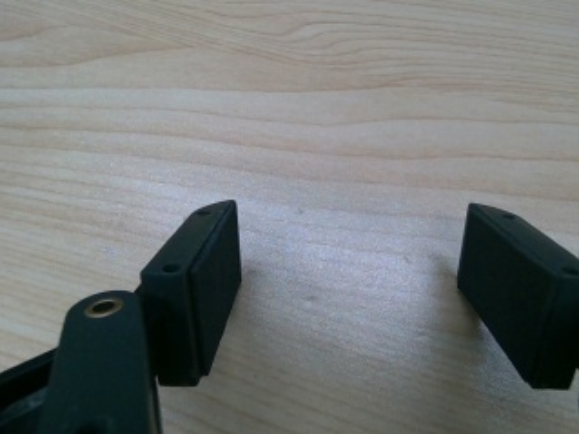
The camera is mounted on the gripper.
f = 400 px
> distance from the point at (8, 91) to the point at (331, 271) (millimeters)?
133
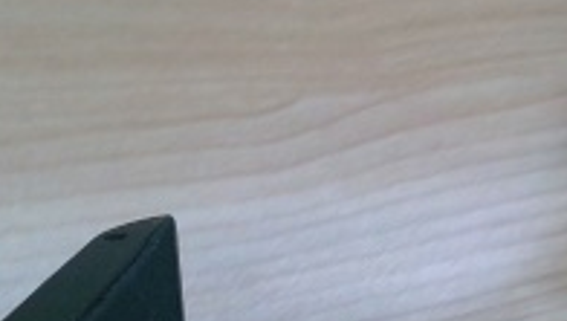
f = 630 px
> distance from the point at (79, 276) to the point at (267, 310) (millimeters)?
74
